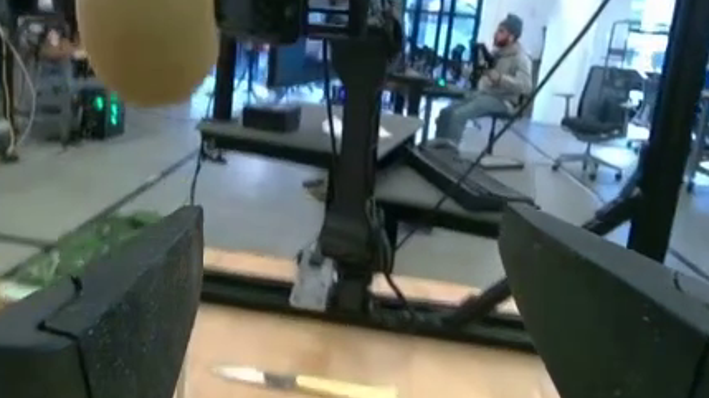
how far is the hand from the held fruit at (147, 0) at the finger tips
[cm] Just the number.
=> 11.1
